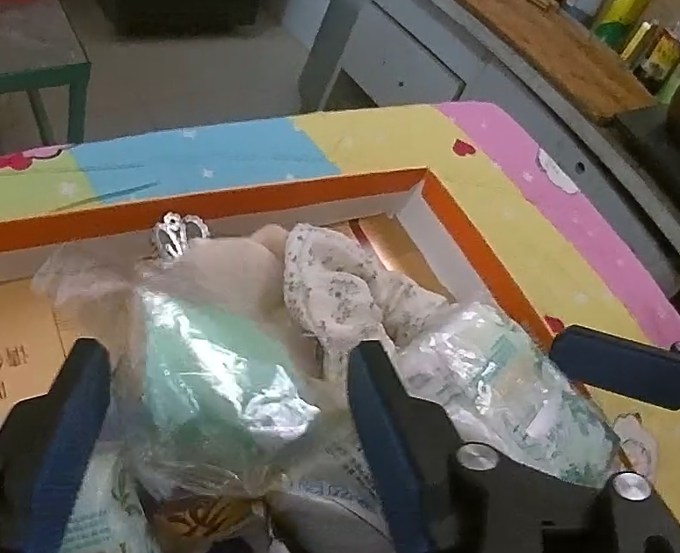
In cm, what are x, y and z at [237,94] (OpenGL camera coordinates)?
(-32.7, 59.6, -169.0)

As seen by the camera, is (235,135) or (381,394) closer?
(381,394)

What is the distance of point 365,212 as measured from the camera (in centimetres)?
27.1

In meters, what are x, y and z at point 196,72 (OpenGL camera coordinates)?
(-0.469, 0.681, -1.681)

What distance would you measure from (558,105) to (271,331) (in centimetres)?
76.3

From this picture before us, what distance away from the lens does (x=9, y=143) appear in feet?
3.820

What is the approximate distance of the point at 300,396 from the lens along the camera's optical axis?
13.8cm

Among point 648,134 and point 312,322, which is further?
point 648,134

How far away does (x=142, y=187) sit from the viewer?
23.4 centimetres

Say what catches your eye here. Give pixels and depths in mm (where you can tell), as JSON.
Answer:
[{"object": "clear plastic bag", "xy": [218, 383]}, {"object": "orange-rimmed shallow box", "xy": [104, 216], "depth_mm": 184}]

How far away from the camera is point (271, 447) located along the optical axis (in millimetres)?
128

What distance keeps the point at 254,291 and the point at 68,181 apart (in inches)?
4.58

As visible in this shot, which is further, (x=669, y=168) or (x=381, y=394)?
(x=669, y=168)

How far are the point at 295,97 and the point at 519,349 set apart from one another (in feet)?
5.811

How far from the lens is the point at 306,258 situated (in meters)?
0.175

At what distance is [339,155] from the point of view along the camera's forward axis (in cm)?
30.8

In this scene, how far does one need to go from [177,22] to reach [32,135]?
78.9 centimetres

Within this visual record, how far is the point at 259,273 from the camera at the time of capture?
0.559 ft
